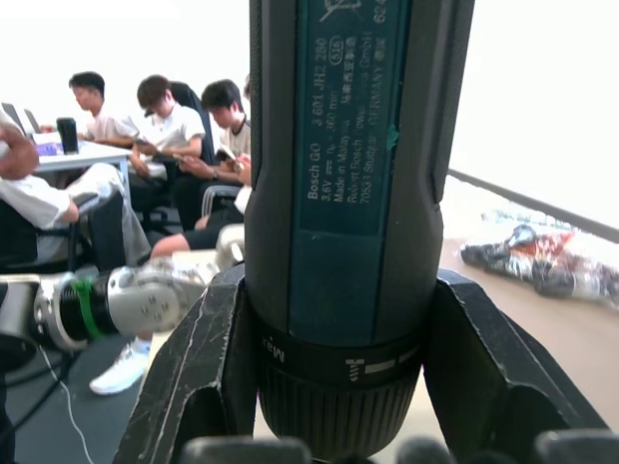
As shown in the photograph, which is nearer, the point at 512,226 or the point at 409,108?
the point at 409,108

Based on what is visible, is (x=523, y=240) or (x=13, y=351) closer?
(x=13, y=351)

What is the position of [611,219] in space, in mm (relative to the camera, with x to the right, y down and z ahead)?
(610, -26, 785)

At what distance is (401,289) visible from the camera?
0.067 meters

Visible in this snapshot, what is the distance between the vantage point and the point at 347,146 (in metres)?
0.059

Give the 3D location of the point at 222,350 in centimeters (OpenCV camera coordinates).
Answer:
(-1.4, 1.9, 6.1)

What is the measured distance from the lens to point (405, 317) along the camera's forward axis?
0.231ft

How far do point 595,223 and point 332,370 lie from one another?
93.8cm

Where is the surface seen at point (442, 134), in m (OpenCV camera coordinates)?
(0.021, -0.015, 0.062)

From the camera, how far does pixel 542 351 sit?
2.39 inches

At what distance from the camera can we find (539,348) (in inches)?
2.41

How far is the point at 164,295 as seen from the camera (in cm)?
33.8

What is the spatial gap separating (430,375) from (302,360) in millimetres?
29

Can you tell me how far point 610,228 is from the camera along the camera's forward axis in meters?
0.773

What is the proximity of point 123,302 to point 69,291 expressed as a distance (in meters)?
0.051

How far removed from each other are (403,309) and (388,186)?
2.3 cm

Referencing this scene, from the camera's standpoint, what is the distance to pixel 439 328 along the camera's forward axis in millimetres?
76

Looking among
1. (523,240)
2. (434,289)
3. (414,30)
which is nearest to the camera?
(414,30)

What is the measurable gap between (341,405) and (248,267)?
32 mm

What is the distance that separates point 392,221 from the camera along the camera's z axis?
6.2cm

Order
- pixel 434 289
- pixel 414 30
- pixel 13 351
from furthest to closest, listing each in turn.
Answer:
pixel 13 351, pixel 434 289, pixel 414 30

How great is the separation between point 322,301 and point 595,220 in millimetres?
959
